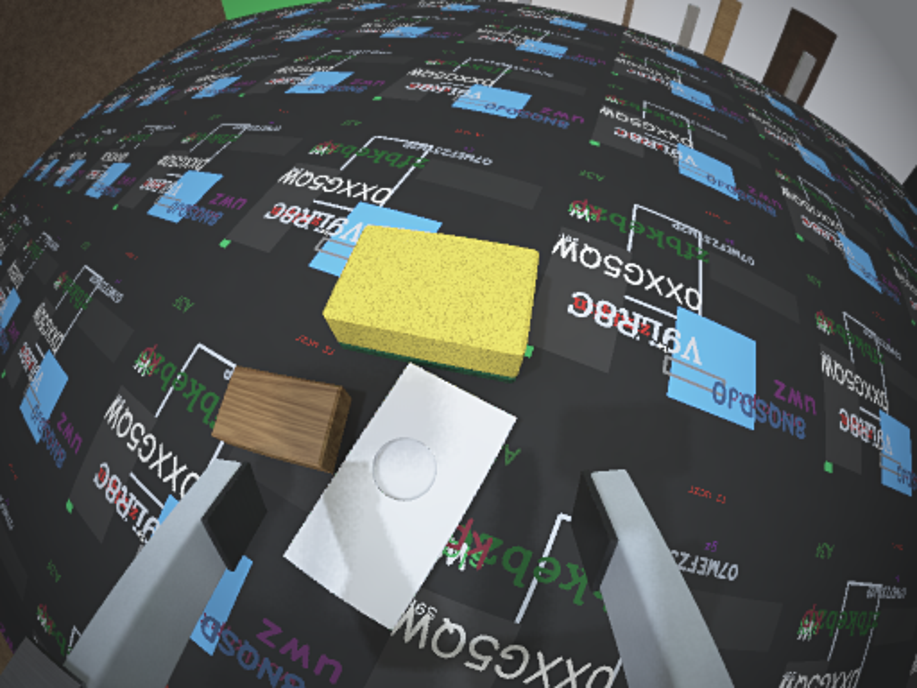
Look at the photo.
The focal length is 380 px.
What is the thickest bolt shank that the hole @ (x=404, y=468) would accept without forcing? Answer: Around 1.0 inches
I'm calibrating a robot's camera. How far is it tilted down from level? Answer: Around 62°
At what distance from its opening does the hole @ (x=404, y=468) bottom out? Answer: Around 0.2 inches
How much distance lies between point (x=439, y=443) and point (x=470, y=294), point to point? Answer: Around 2.5 inches
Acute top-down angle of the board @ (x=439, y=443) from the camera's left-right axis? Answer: Around 61°
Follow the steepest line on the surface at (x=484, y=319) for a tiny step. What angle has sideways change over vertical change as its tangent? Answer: Around 90°
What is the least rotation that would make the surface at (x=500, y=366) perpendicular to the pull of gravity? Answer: Around 89°
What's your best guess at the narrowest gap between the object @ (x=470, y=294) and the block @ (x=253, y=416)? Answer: Around 0.9 inches
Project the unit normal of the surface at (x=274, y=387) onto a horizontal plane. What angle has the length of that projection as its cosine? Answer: Around 90°
